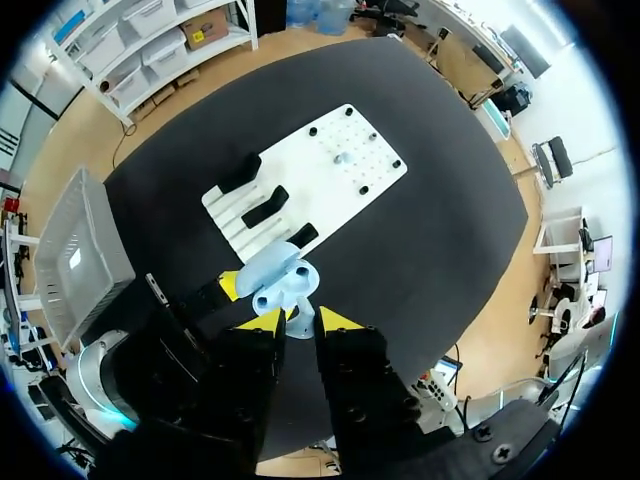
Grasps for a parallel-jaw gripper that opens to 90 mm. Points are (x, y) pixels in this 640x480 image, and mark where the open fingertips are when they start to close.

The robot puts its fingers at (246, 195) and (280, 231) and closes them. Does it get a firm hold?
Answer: Yes

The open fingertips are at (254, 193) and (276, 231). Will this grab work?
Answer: Yes

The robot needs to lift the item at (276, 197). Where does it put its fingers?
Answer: [[257, 199], [276, 223]]

